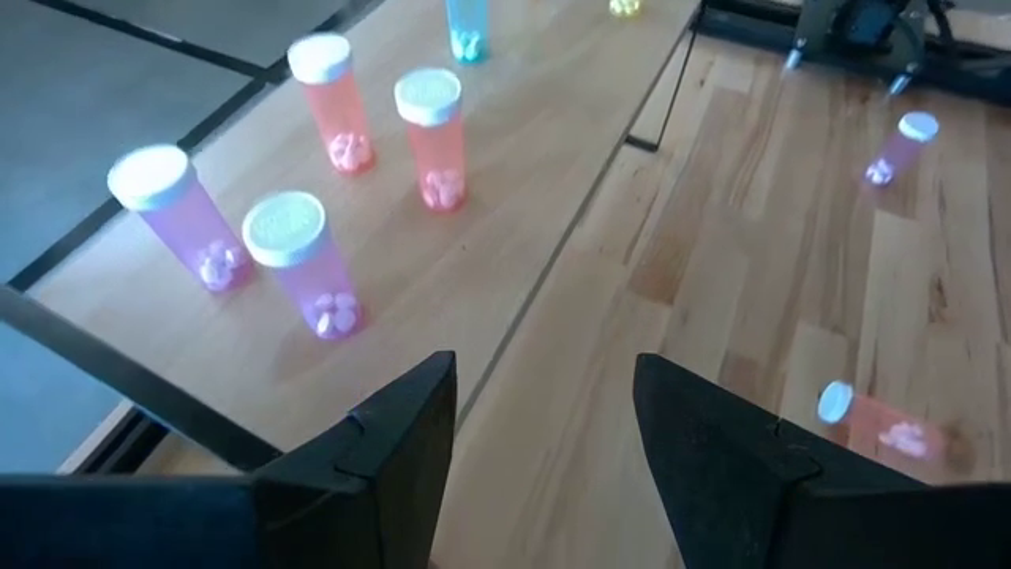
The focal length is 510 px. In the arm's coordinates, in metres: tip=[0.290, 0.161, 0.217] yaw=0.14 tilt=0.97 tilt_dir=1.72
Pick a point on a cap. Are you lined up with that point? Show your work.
Cap: pixel (427, 89)
Spot straight below the gripper: (533, 551)
Gap right in the image ≈ -0.043 m
Gap up in the image ≈ 0.133 m
Image right, in the arm's axes = (cos(yaw), sin(yaw)) = (cos(0.14), sin(0.14)) = (0.990, 0.140)
Image up, in the arm's axes = (-sin(yaw), cos(yaw)) = (-0.140, 0.990)
Move = gap right × image right + gap up × image up = -0.043 × (0.990, 0.140) + 0.133 × (-0.140, 0.990) = (-0.061, 0.126) m
Target = tip + move = (0.290, 0.161) + (-0.061, 0.126) = (0.229, 0.287) m
Length of the move = √((-0.061)² + 0.126²) = 0.140 m
Lined up (within 0.02 m)? 0.140 ≥ 0.02, so no
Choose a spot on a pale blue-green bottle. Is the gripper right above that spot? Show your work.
Pale blue-green bottle: pixel (468, 24)
Spot straight below the gripper: (533, 551)
Gap right in the image ≈ -0.035 m
Gap up in the image ≈ 0.251 m
Image right, in the arm's axes = (cos(yaw), sin(yaw)) = (cos(0.14), sin(0.14)) = (0.990, 0.140)
Image up, in the arm's axes = (-sin(yaw), cos(yaw)) = (-0.140, 0.990)
Move = gap right × image right + gap up × image up = -0.035 × (0.990, 0.140) + 0.251 × (-0.140, 0.990) = (-0.070, 0.244) m
Target = tip + move = (0.290, 0.161) + (-0.070, 0.244) = (0.220, 0.405) m
Length of the move = √((-0.070)² + 0.244²) = 0.254 m
Lined up (within 0.02 m)? 0.254 ≥ 0.02, so no
